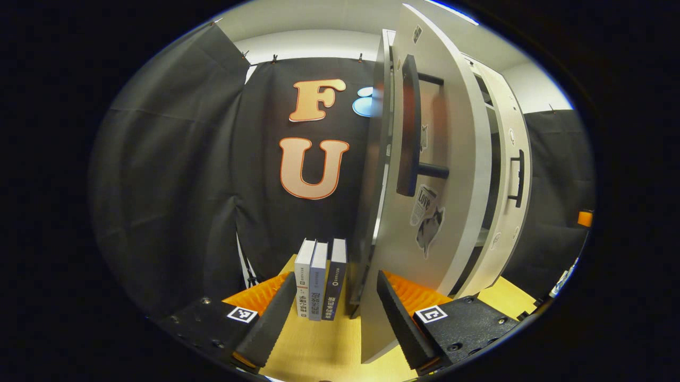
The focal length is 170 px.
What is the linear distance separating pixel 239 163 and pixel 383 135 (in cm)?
70.5

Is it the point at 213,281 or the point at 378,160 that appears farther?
the point at 213,281

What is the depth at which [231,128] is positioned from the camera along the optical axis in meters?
0.650

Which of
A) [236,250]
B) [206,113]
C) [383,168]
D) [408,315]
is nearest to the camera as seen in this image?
[408,315]

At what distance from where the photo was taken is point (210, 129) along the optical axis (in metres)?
0.518

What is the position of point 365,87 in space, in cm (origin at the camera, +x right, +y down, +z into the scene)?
(14.0, -63.7, 72.1)

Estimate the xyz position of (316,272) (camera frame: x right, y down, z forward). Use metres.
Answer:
(-0.047, 0.191, 0.326)

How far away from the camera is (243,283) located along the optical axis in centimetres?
75.8

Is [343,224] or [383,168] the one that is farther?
[343,224]

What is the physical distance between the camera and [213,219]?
23.38 inches

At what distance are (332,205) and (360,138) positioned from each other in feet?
1.217

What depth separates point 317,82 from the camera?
2.334 ft

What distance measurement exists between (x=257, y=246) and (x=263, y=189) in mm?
350

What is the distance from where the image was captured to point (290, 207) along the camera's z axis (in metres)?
0.779

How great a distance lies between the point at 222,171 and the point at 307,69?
773 mm

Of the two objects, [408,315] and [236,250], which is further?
[236,250]

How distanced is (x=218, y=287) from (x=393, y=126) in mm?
995

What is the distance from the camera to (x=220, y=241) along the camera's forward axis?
2.043 ft

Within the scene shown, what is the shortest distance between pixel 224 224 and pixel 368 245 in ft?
2.218

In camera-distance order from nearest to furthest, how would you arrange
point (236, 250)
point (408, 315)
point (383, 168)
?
point (408, 315)
point (383, 168)
point (236, 250)

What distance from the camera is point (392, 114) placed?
0.290 meters

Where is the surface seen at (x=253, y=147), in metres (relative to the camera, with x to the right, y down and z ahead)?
(-0.421, -0.260, 0.728)

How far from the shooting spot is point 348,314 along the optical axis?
413 millimetres
